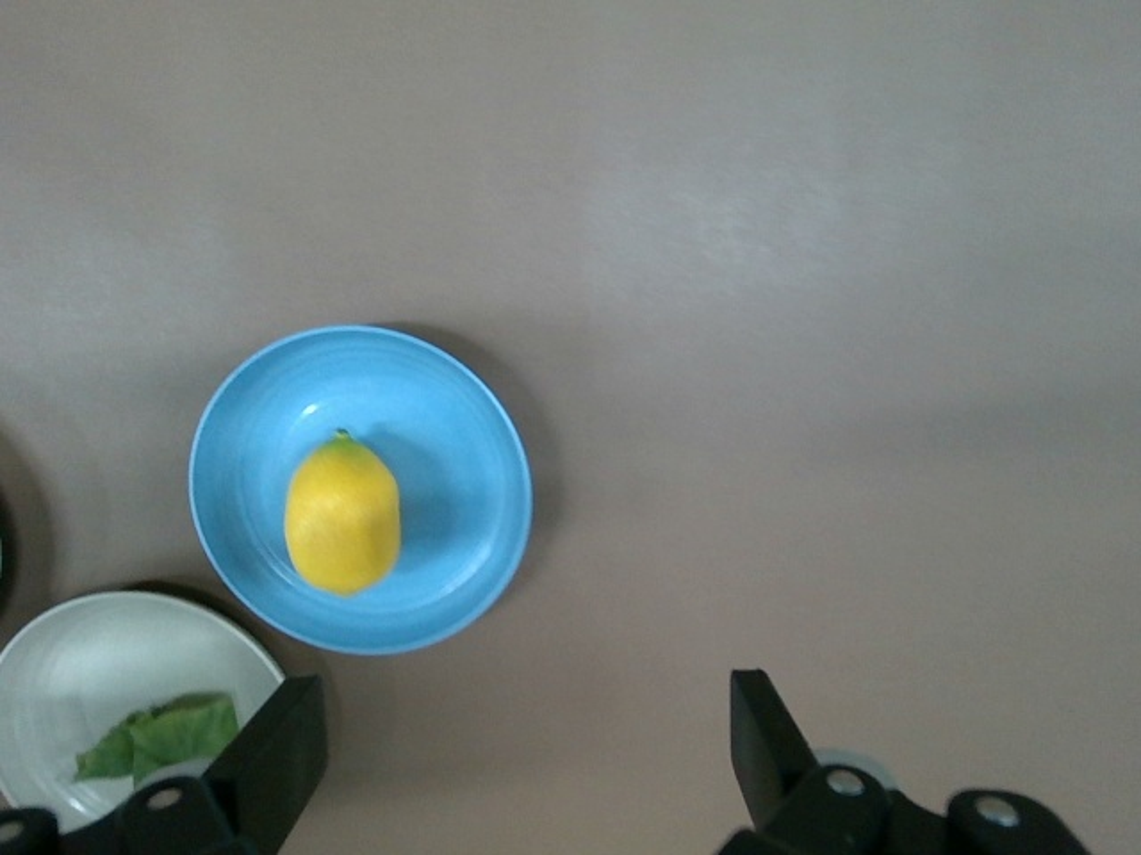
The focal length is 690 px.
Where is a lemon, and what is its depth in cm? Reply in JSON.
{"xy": [343, 503], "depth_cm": 35.5}
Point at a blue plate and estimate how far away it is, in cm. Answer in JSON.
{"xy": [369, 382], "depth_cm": 40.1}
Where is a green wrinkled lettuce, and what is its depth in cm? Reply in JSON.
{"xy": [191, 725], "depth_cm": 42.0}
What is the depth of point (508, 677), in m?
0.45
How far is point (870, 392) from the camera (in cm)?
41.0
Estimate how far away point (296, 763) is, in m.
0.13
